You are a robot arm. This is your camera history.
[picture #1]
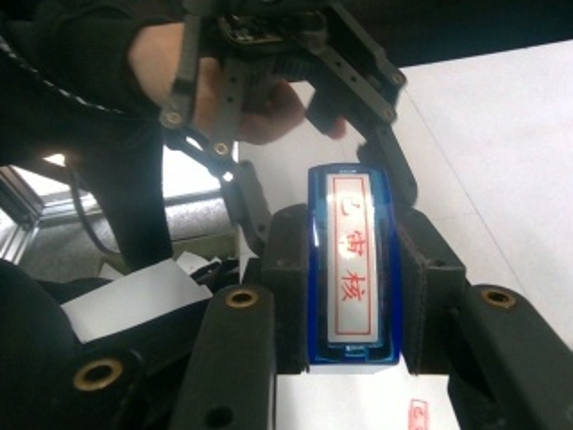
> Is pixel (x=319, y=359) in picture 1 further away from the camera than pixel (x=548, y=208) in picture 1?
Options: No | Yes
No
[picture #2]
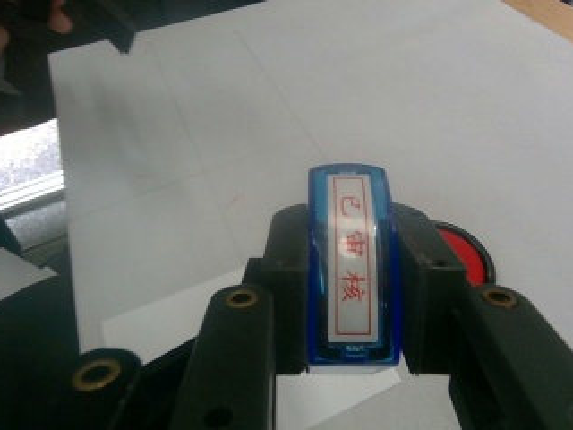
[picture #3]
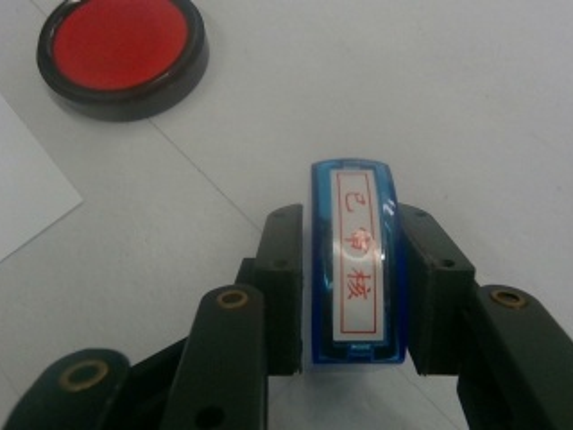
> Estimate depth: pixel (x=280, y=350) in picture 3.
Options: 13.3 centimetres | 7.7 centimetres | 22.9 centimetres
7.7 centimetres
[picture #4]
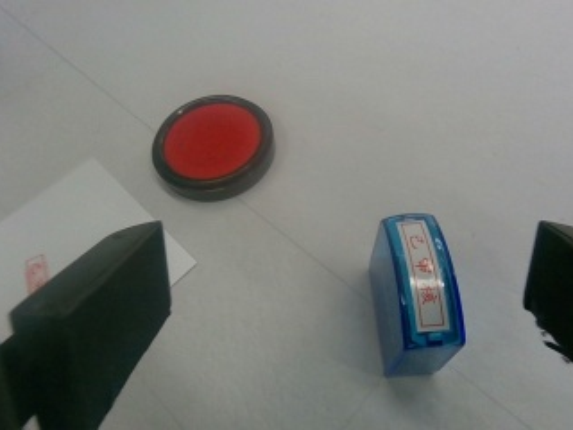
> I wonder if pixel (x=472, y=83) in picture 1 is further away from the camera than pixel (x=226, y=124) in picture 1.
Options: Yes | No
Yes
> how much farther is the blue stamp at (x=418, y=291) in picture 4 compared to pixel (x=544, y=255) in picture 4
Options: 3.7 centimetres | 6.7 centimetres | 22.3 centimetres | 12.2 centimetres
3.7 centimetres
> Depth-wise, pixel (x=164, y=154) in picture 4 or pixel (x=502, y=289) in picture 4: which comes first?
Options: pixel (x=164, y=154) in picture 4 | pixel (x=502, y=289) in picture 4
pixel (x=502, y=289) in picture 4
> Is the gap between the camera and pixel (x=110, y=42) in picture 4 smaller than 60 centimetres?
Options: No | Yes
Yes
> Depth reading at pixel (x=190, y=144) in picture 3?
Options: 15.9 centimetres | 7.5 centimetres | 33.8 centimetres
15.9 centimetres
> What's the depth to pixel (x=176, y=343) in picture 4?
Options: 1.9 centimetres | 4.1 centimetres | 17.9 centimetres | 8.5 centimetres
17.9 centimetres
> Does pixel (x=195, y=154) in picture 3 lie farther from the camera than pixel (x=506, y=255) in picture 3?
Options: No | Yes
Yes
